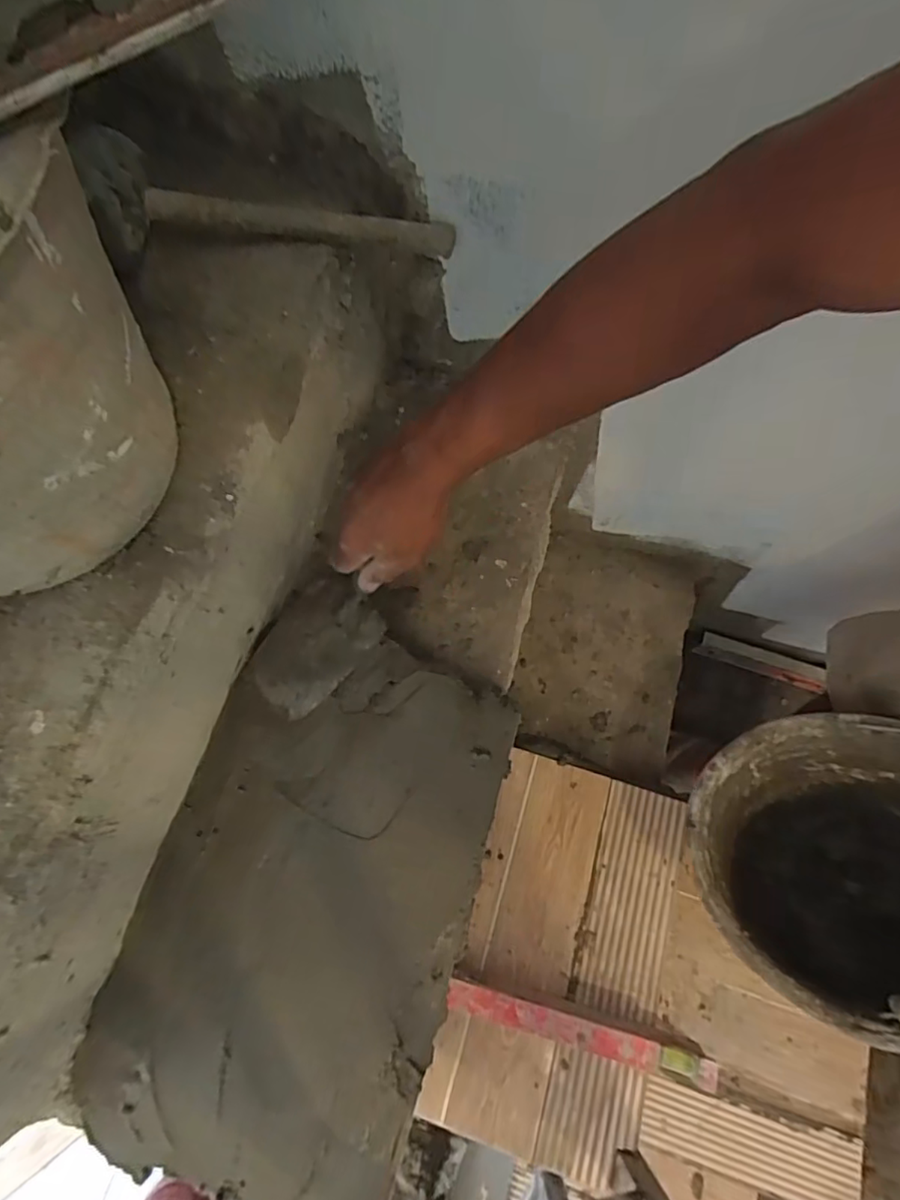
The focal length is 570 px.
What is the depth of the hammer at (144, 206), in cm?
43.4
